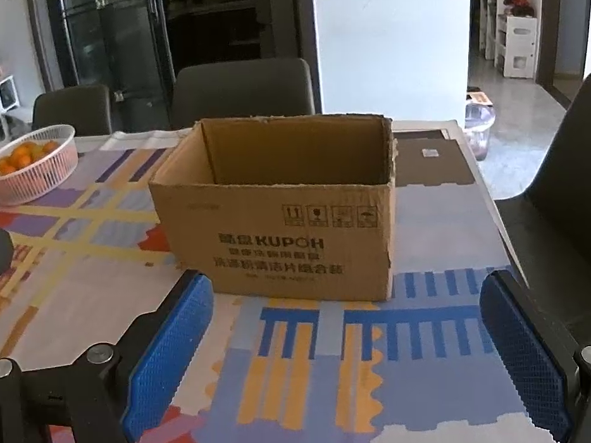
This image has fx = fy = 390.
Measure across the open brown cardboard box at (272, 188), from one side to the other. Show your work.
True span ≈ 20.7 cm
Edge pixels: (271, 297), (274, 115)
Span in pixels = √((274 − 271)² + (297 − 115)²) = 182 px
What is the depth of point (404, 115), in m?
1.595
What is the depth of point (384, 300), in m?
0.389
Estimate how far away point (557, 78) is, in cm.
329.6
